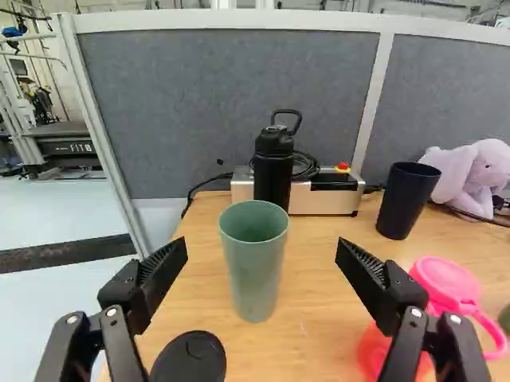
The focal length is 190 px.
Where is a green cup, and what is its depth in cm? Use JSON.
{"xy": [255, 274], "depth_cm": 22.6}
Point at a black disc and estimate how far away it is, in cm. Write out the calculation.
Location: (190, 362)
Opposite edges: (158, 356), (225, 356)
Apparent span = 225 - 158 = 67 px
Actual span ≈ 8.8 cm
Distance = focal length * actual span / apparent span = 190 * 8.8 / 67 = 25.0 cm
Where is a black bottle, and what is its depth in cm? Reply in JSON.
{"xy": [273, 172], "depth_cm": 33.1}
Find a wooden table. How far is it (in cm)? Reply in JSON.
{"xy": [311, 294], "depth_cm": 32.5}
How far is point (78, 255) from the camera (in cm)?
130.0
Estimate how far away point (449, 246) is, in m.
0.424
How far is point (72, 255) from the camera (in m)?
1.300
